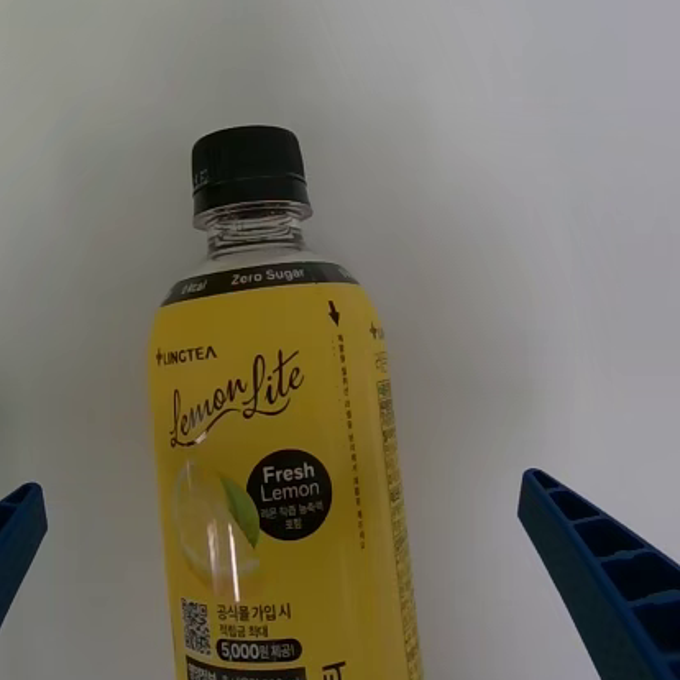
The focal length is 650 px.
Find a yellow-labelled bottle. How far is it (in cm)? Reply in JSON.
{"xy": [288, 552], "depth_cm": 14.1}
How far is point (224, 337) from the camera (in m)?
0.146
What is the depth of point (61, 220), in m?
0.208
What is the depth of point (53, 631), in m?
0.200
